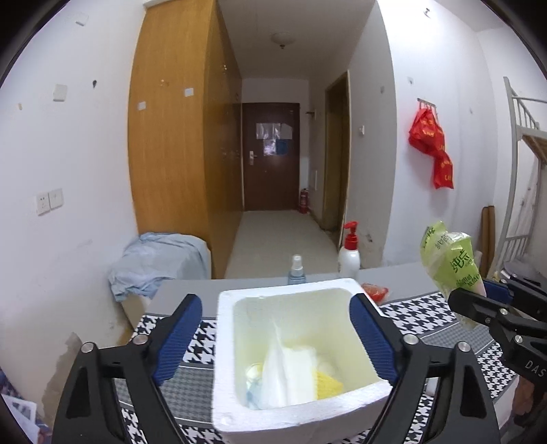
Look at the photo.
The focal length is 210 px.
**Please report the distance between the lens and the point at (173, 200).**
That's 1301 mm.

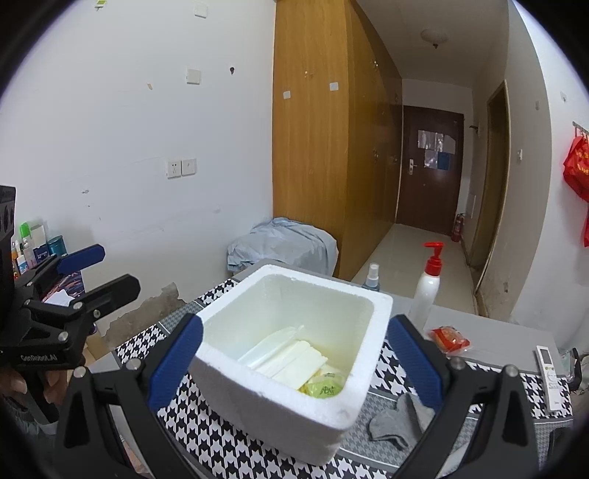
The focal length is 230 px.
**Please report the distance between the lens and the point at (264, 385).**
That's 143 mm.

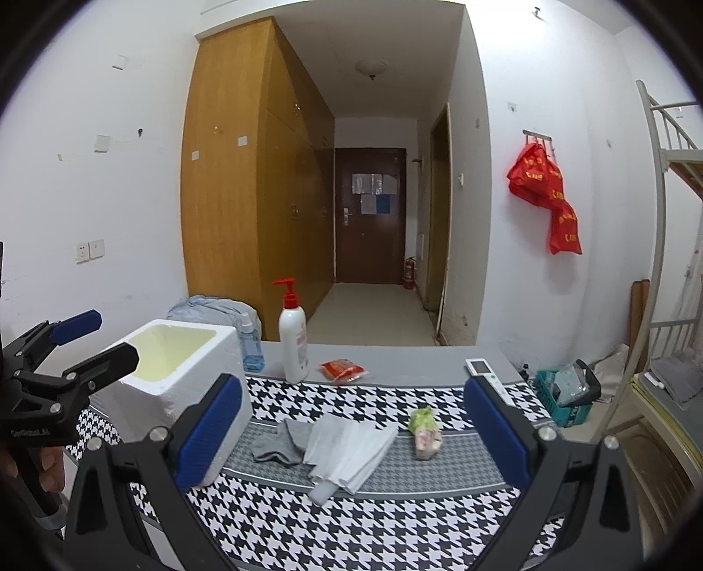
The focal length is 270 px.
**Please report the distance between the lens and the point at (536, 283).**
That's 1255 mm.

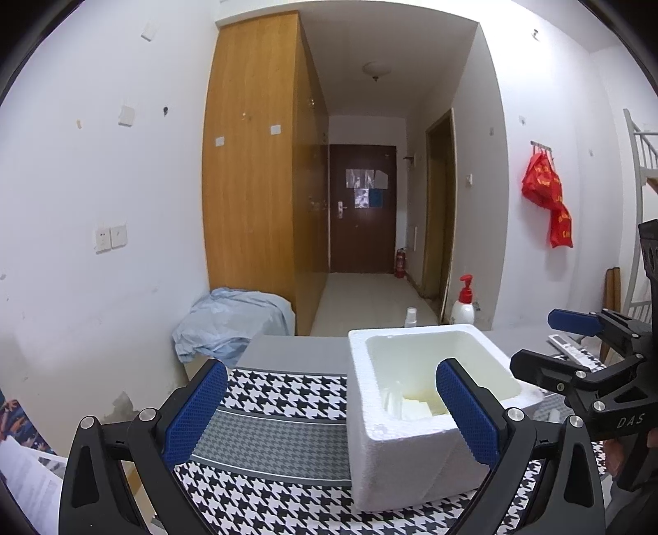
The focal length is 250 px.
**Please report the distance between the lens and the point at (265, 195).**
That's 1348 mm.

